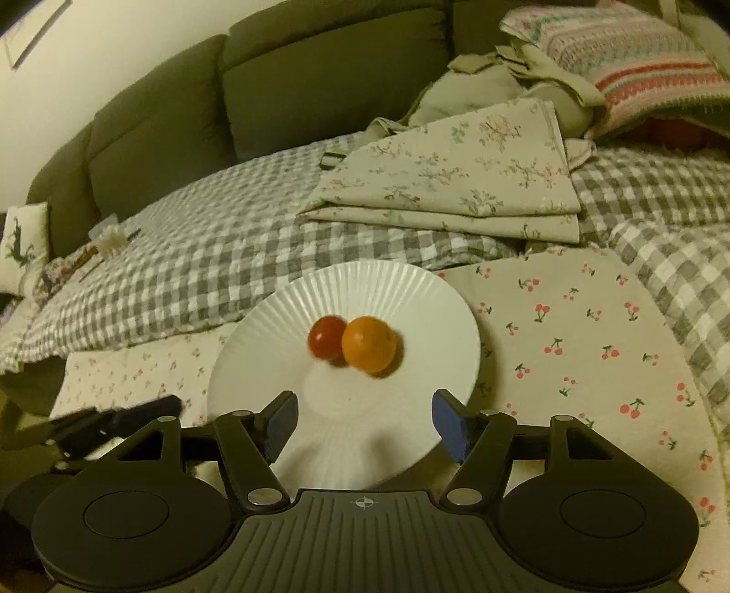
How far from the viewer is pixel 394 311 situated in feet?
0.925

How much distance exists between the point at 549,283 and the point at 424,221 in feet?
0.437

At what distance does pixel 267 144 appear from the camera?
28.36 inches

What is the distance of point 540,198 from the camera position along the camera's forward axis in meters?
0.291

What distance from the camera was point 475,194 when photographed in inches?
12.93

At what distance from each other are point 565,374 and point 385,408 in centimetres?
13.1

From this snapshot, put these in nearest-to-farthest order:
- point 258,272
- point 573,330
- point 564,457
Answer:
point 564,457 < point 573,330 < point 258,272

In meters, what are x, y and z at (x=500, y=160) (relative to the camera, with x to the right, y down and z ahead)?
(0.159, -0.186, 0.355)

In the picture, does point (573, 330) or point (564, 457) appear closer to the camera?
point (564, 457)

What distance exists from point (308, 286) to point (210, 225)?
9.28 inches

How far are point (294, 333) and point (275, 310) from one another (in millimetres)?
29

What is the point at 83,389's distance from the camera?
1.249 ft

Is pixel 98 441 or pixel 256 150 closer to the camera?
pixel 98 441

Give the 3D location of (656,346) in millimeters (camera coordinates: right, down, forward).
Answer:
(203, 21, 175)

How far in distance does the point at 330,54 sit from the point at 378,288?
640 millimetres

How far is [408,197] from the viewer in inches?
12.85

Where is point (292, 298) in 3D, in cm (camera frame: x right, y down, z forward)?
(-7.0, -1.7, 31.5)

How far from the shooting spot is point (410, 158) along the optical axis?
16.42 inches

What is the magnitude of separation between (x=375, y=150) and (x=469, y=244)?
25.9cm

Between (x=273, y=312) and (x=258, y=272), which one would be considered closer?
(x=273, y=312)

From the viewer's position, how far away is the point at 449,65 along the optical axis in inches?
20.48

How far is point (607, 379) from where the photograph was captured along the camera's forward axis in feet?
0.613

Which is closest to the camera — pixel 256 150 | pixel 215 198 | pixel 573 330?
pixel 573 330
